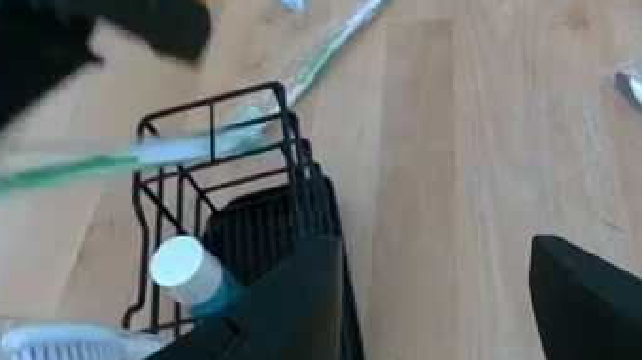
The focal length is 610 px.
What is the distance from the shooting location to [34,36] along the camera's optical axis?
0.721 feet

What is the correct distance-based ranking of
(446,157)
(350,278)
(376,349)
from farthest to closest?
(446,157) > (350,278) > (376,349)

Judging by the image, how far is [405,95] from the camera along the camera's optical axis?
40.4 cm

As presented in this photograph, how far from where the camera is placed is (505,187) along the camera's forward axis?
0.35m

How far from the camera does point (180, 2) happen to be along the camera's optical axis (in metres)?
0.19

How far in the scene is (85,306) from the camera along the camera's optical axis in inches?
14.72

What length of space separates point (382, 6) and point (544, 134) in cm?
17.1

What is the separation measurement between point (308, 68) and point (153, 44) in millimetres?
259

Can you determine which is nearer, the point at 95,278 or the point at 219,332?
the point at 219,332

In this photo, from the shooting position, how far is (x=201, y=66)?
0.47 m

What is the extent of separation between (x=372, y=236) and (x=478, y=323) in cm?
7.8

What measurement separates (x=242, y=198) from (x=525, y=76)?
0.648 ft

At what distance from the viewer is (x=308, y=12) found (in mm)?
478

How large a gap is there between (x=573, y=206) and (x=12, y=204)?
1.195 feet

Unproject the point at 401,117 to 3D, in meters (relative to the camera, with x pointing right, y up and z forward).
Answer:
(0.053, 0.041, 0.395)

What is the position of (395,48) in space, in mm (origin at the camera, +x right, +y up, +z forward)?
(54, 95, 432)

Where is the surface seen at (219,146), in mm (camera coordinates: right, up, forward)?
(-45, 16, 284)

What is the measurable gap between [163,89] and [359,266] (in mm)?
220

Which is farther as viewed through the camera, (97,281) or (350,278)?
(97,281)

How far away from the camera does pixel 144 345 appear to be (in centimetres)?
17.4

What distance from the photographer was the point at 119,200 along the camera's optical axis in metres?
0.41

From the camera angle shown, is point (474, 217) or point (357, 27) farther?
point (357, 27)

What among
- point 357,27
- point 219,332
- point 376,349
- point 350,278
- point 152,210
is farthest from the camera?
point 357,27
